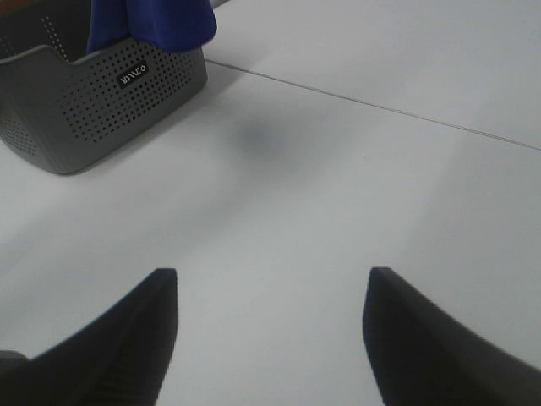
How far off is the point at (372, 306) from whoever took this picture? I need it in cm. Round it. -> ~11 centimeters
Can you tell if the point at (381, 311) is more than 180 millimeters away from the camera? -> nope
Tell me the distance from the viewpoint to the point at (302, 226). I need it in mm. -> ~482 millimeters
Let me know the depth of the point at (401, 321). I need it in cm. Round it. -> ~9 centimeters
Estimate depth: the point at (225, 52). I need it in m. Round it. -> ~0.81 meters
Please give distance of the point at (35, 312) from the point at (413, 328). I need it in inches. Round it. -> ~18 inches
